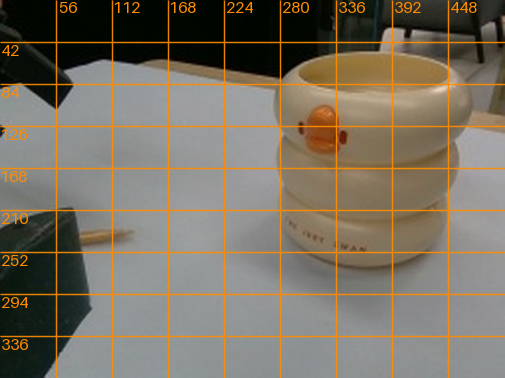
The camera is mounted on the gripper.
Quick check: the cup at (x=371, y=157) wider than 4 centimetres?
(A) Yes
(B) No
(A)
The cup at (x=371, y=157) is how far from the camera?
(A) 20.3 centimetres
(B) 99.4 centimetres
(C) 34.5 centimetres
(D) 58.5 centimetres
(A)
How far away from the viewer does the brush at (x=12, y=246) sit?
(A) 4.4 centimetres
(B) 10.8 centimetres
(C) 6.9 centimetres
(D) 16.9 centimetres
(C)
